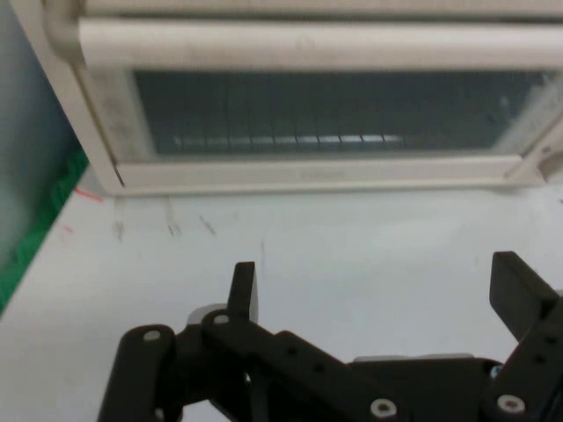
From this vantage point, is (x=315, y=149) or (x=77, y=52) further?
(x=315, y=149)

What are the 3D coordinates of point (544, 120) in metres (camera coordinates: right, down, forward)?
(0.244, -0.083, 0.500)

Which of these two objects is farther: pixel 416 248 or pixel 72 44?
pixel 416 248

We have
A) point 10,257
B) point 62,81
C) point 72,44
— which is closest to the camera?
point 72,44

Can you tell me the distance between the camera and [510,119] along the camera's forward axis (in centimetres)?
53.6

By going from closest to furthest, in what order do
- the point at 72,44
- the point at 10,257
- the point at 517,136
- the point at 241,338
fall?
the point at 241,338 < the point at 72,44 < the point at 517,136 < the point at 10,257

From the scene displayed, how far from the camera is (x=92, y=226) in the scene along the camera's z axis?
22.43 inches

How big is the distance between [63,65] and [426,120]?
383 millimetres

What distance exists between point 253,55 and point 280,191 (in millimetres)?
308

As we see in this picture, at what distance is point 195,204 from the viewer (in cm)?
58.7

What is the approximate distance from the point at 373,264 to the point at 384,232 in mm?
40

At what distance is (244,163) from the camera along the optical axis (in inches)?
21.28

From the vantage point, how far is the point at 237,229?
1.899ft

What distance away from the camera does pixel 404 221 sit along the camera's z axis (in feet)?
1.954

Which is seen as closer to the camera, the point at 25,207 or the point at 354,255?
the point at 354,255

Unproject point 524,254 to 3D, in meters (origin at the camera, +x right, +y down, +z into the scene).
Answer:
(0.266, 0.048, 0.588)

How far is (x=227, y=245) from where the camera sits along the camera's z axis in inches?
22.43

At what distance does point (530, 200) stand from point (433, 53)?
1.190 ft

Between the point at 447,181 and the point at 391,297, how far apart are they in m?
0.141

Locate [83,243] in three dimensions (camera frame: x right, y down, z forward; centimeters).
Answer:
(-20.8, 3.4, 56.1)

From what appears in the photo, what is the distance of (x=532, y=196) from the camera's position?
0.619 m

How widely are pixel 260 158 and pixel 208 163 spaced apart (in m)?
0.057

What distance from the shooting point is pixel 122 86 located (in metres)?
0.415
